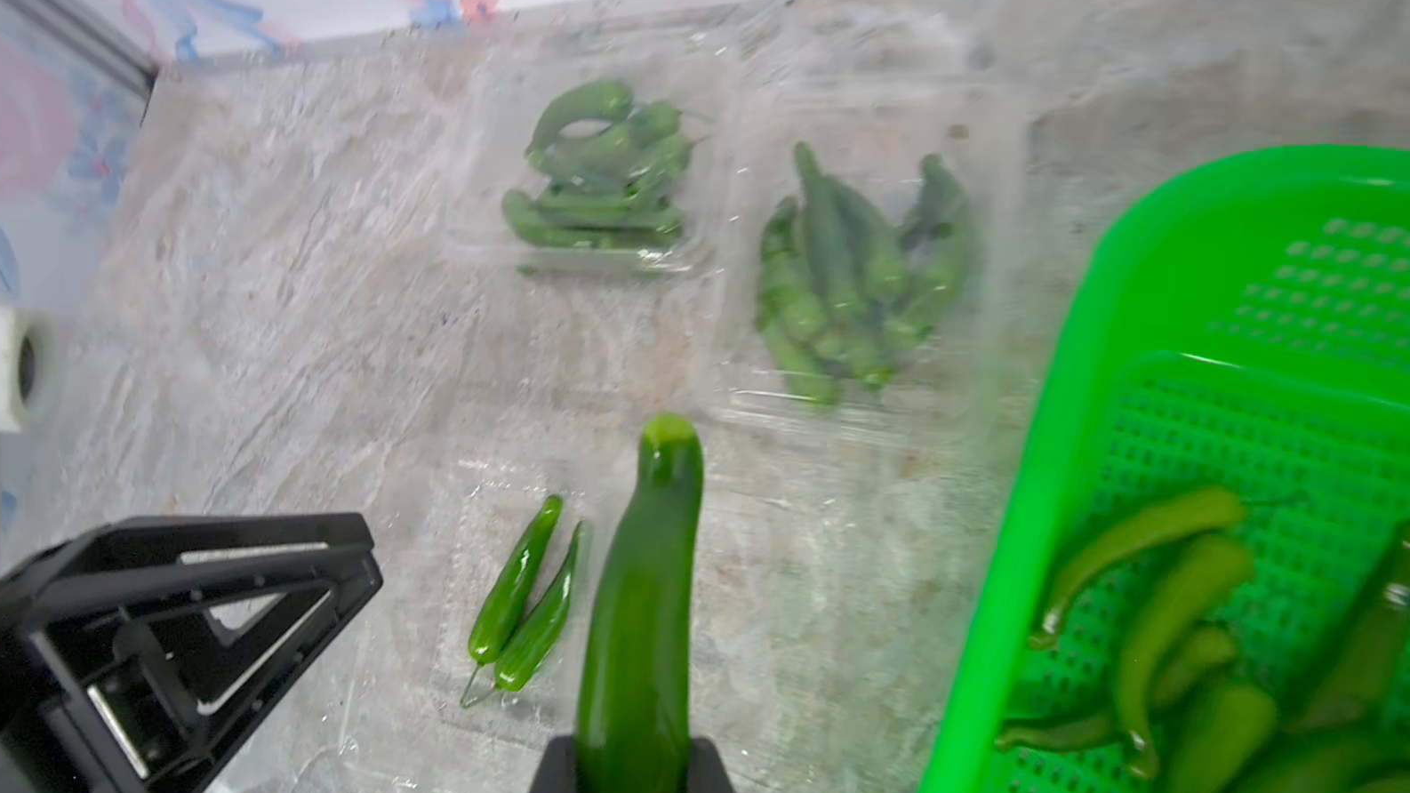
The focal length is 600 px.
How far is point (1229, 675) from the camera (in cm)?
23.0
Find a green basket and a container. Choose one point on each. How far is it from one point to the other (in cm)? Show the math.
Green basket: at (1298, 341), depth ~ 25.4 cm
Container: at (871, 123), depth ~ 36.7 cm
Gap across the image ~ 19.9 cm
Depth gap = 36.7 - 25.4 = 11.3 cm
Total distance = sqrt(gap across the image**2 + depth gap**2) = sqrt(19.9**2 + 11.3**2) = 22.9 cm
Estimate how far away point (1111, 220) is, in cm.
31.5
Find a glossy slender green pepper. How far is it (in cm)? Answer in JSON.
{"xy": [1345, 692], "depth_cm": 22.4}
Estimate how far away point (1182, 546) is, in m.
0.254
